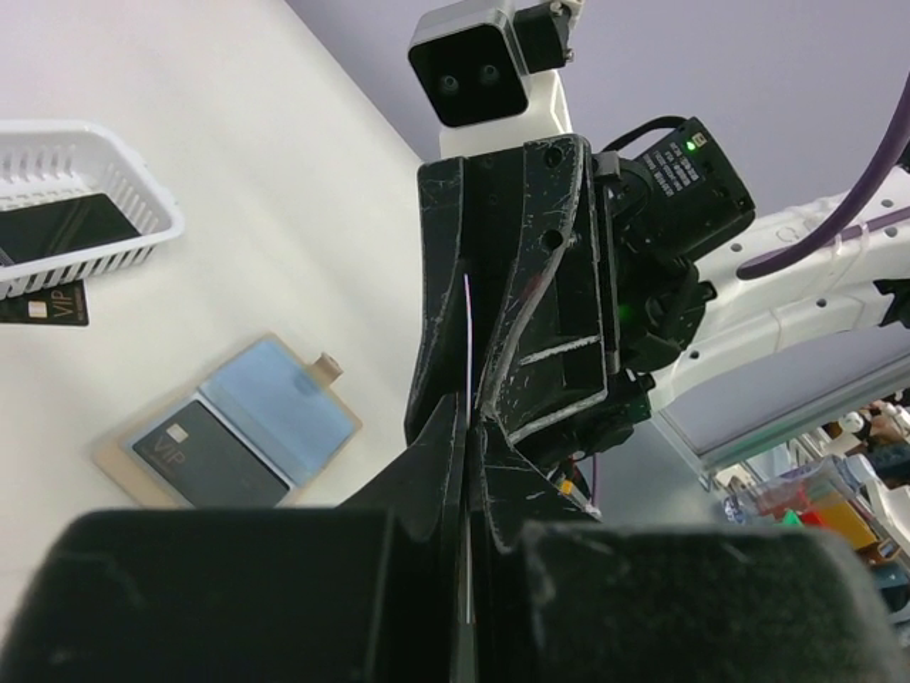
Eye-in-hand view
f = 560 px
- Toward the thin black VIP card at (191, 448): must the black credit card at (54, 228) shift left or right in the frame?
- Right.
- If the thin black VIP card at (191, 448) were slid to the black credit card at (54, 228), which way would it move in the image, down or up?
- Up.
